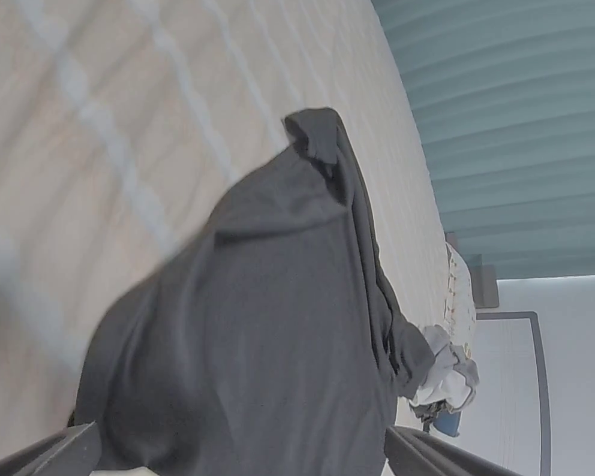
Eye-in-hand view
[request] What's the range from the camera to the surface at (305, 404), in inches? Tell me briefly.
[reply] The surface at (305, 404) lies at roughly 9.8 in from the camera.
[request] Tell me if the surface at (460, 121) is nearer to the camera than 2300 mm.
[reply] Yes
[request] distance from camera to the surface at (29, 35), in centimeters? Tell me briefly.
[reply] Relative to the camera, the surface at (29, 35) sits at a depth of 10.0 cm.
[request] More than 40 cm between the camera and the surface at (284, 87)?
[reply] No
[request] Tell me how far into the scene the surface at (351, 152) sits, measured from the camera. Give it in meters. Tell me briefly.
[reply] The surface at (351, 152) lies at roughly 0.361 m from the camera.
